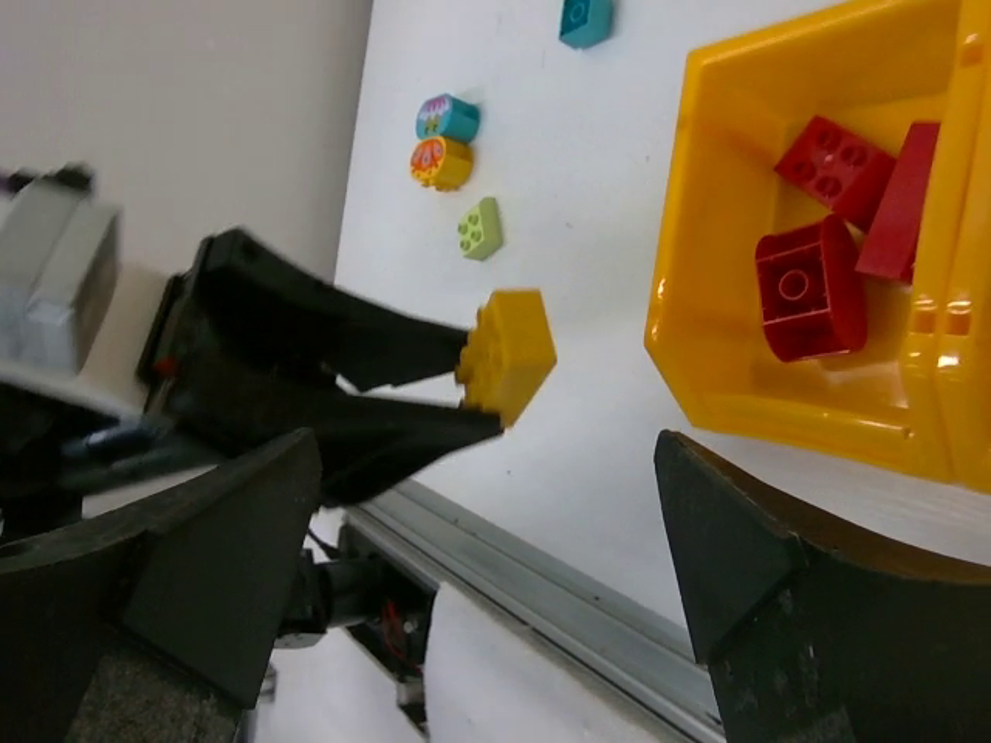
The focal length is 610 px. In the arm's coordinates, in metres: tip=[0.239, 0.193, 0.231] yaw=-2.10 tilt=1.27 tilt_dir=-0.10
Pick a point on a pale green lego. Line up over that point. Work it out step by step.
Pale green lego: at (480, 228)
Where the gripper would land: (840, 459)
Gap right in the picture ≈ -0.273 m
Gap up in the picture ≈ 0.196 m
Picture right, in the arm's axes = (cos(yaw), sin(yaw)) = (cos(-2.10), sin(-2.10)) = (-0.505, -0.863)
Picture up, in the arm's axes = (-sin(yaw), cos(yaw)) = (0.863, -0.505)
Move = gap right × picture right + gap up × picture up = -0.273 × (-0.505, -0.863) + 0.196 × (0.863, -0.505) = (0.307, 0.137) m
New position = tip + move = (0.239, 0.193) + (0.307, 0.137) = (0.546, 0.330) m
Length of the move = √(0.307² + 0.137²) = 0.336 m
Already lined up (within 0.02 m)? 0.336 ≥ 0.02, so no
